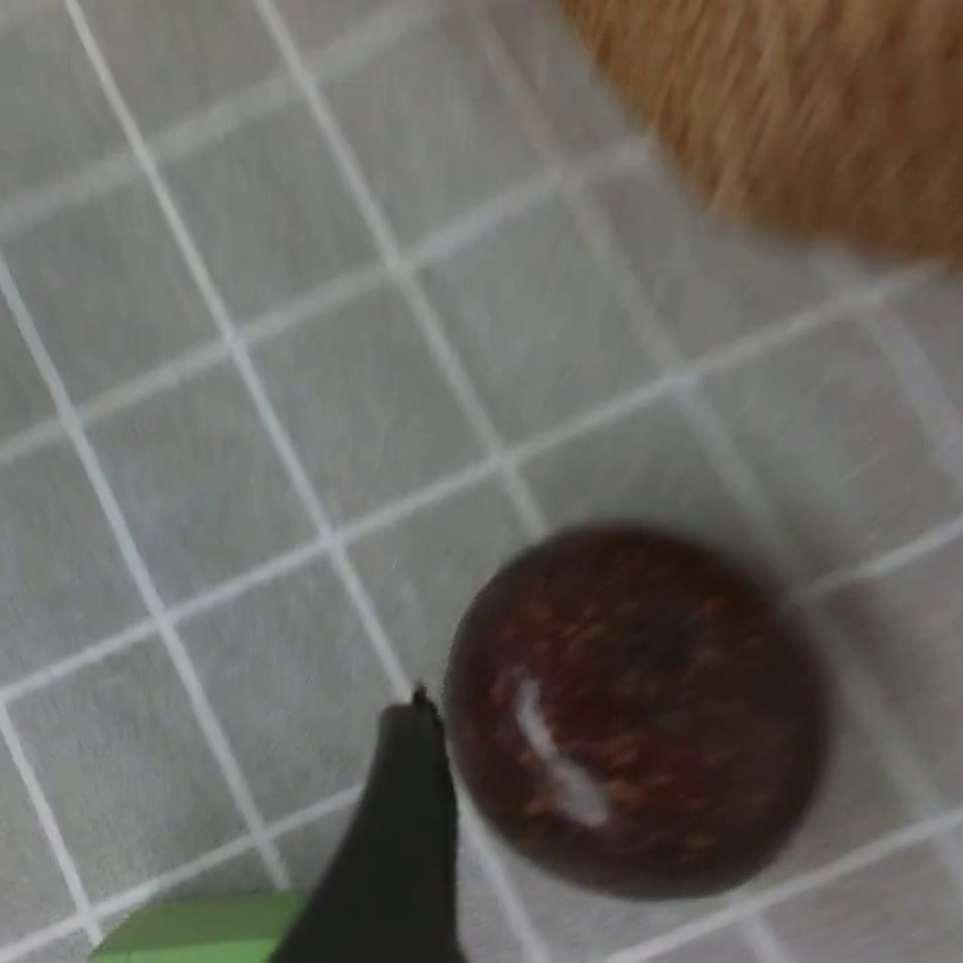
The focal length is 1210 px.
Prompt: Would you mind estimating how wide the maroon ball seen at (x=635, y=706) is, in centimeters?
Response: Approx. 6.2 centimeters.

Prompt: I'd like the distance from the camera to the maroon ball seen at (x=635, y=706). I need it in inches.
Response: Approx. 7.7 inches.

